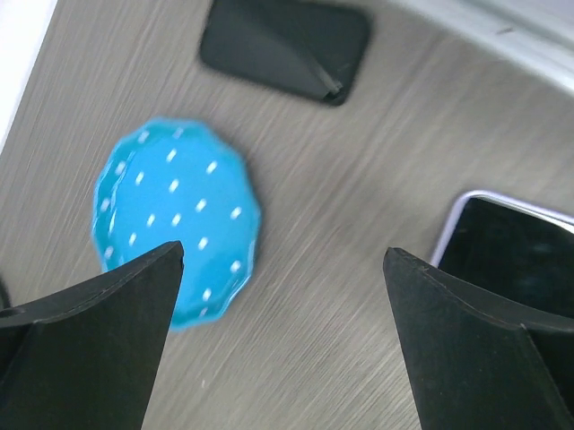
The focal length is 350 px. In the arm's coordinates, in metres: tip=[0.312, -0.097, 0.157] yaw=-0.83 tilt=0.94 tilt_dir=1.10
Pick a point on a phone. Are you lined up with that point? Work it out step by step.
Phone: pixel (507, 245)
Where the gripper would land if it went straight down: (362, 236)
Error right in the picture ≈ 0.098 m
Error up in the picture ≈ -0.003 m
Picture right, in the arm's axes = (cos(yaw), sin(yaw)) = (cos(-0.83), sin(-0.83)) = (0.675, -0.738)
Picture up, in the arm's axes = (-sin(yaw), cos(yaw)) = (0.738, 0.675)
Move = error right × picture right + error up × picture up = 0.098 × (0.675, -0.738) + (-0.003) × (0.738, 0.675) = (0.064, -0.074) m
New position = tip + move = (0.312, -0.097) + (0.064, -0.074) = (0.376, -0.171) m
Distance to move = √(0.064² + (-0.074)²) = 0.098 m
Lined up (within 0.02 m)? 0.098 ≥ 0.02, so no
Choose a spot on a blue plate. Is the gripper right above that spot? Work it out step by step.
Blue plate: pixel (172, 183)
Where the gripper would land if it went straight down: (362, 236)
Error right in the picture ≈ -0.181 m
Error up in the picture ≈ 0.045 m
Picture right, in the arm's axes = (cos(yaw), sin(yaw)) = (cos(-0.83), sin(-0.83)) = (0.675, -0.738)
Picture up, in the arm's axes = (-sin(yaw), cos(yaw)) = (0.738, 0.675)
Move = error right × picture right + error up × picture up = -0.181 × (0.675, -0.738) + 0.045 × (0.738, 0.675) = (-0.089, 0.164) m
New position = tip + move = (0.312, -0.097) + (-0.089, 0.164) = (0.223, 0.067) m
Distance to move = √((-0.089)² + 0.164²) = 0.187 m
Lined up (within 0.02 m)? 0.187 ≥ 0.02, so no
